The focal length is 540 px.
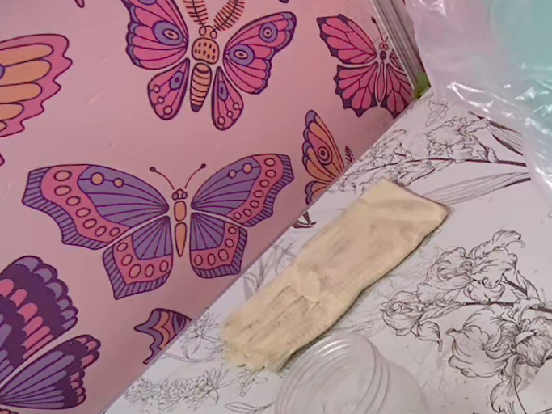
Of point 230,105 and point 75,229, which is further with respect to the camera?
point 230,105

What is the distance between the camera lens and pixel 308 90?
0.795m

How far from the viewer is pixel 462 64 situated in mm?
216

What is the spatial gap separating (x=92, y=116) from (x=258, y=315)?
27.8cm

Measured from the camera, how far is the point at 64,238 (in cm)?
70.7

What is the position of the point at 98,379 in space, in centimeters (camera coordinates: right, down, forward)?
(-19.5, 19.4, 74.5)

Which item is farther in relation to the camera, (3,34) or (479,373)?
(3,34)

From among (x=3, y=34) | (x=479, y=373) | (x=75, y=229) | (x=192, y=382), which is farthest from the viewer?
(x=75, y=229)

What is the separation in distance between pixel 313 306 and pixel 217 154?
0.275 m

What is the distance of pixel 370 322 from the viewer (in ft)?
1.634

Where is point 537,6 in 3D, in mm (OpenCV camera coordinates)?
(96, -71, 189)

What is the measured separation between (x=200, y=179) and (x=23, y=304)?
0.222m

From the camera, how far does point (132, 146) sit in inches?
28.29

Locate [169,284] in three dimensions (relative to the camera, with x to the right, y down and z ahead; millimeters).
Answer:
(-120, 92, 761)

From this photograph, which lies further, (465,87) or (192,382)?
(192,382)

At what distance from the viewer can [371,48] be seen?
825 mm

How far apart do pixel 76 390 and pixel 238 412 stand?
0.938 feet

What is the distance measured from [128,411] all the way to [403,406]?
0.424m

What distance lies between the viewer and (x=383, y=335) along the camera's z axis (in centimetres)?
47.6

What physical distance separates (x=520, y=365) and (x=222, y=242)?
0.484 metres

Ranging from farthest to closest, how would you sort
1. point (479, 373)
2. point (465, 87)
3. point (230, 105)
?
point (230, 105) → point (479, 373) → point (465, 87)

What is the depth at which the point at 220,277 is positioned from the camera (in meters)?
0.786

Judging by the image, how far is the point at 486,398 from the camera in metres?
0.361
